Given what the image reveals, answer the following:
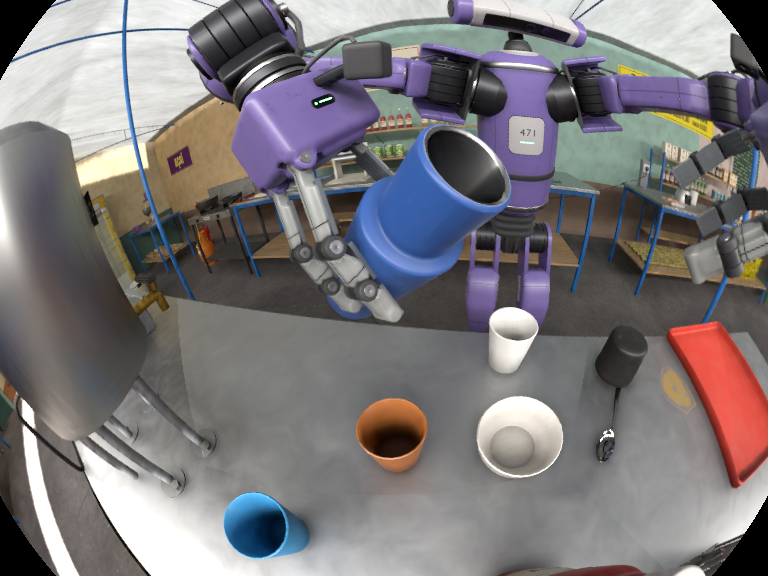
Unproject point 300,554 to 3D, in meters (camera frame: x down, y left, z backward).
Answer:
(0.277, 0.087, -0.162)

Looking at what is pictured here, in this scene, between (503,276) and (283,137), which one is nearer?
(283,137)

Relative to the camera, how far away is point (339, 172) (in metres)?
2.07

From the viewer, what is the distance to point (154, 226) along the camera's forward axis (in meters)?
2.96

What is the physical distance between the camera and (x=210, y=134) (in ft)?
10.33

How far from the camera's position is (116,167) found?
277.0 cm

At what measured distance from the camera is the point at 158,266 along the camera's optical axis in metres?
3.82

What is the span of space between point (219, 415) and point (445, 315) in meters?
1.64

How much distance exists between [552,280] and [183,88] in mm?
4849

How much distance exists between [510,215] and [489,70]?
417 millimetres

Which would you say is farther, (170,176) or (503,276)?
(170,176)

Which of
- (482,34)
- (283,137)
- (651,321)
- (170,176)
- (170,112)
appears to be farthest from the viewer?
(170,176)

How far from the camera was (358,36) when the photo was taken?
6.588 feet

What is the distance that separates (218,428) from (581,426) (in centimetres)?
50.4

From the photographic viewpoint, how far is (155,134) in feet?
10.19

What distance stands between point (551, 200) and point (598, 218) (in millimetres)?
727

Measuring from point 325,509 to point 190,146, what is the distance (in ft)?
17.75

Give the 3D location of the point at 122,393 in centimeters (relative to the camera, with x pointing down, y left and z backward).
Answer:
(11.3, 28.1, -16.5)

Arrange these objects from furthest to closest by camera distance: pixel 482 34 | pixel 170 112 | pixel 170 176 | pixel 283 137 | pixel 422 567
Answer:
pixel 170 176 > pixel 170 112 > pixel 482 34 > pixel 422 567 > pixel 283 137

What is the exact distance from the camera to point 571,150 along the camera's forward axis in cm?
215.7

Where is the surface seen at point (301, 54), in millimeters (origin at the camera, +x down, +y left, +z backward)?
(-180, 64, -139)

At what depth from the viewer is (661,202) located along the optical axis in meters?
1.15

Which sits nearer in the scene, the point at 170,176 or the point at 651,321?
the point at 651,321
